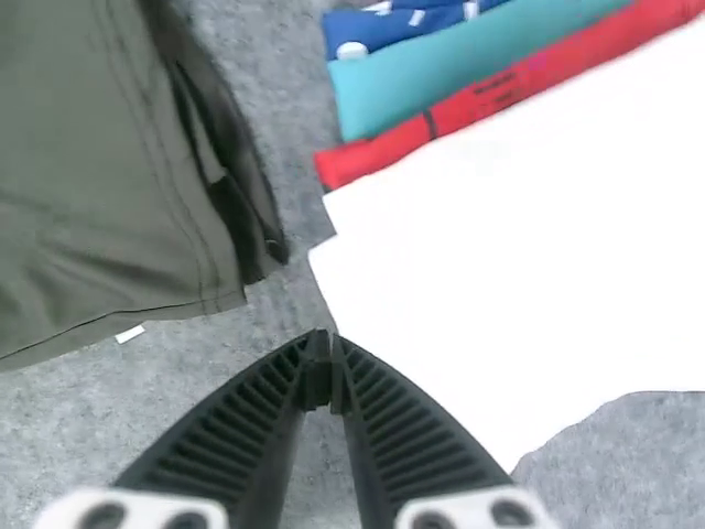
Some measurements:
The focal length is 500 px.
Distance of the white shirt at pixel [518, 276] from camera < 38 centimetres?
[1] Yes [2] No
1
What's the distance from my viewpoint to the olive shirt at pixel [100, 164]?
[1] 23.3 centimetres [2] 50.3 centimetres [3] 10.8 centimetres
1
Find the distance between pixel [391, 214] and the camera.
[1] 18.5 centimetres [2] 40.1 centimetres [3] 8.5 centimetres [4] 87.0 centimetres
1
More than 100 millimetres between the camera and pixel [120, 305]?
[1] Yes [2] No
1
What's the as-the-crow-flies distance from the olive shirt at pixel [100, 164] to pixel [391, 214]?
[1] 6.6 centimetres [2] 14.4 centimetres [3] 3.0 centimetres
2
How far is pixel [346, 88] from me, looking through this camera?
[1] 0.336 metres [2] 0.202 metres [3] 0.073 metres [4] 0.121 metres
2
